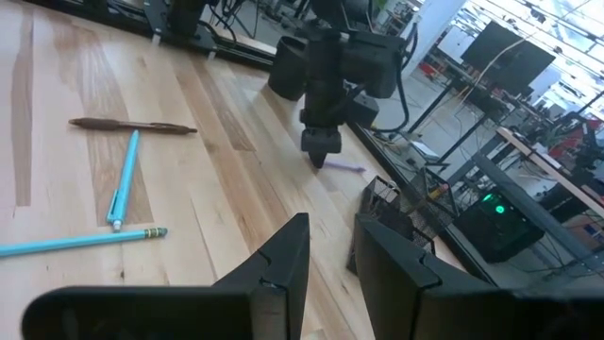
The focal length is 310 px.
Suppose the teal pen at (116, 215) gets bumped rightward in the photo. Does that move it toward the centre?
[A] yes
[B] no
A
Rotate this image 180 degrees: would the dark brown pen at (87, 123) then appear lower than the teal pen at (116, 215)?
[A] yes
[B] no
A
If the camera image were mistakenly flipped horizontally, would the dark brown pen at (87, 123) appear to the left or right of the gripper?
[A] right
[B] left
A
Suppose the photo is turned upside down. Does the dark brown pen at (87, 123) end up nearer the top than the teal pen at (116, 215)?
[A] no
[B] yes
A
